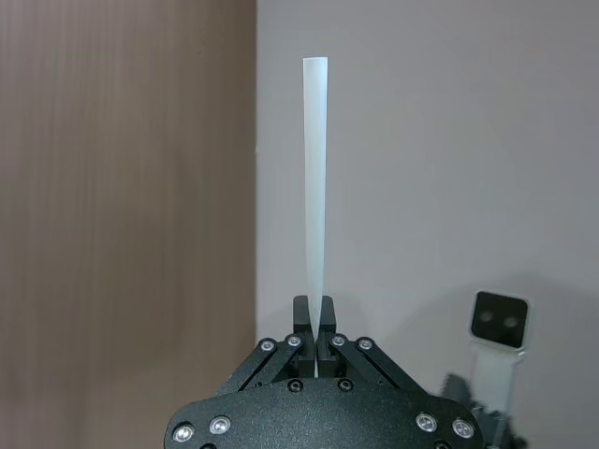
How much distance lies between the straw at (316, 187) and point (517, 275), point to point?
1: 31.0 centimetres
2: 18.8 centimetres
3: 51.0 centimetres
3
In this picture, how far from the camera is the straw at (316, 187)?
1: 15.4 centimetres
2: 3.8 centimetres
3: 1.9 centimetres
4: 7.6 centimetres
1
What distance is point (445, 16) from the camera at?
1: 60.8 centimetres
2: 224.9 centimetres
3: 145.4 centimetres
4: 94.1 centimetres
1
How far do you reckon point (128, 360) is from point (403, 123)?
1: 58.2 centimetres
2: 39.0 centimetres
1
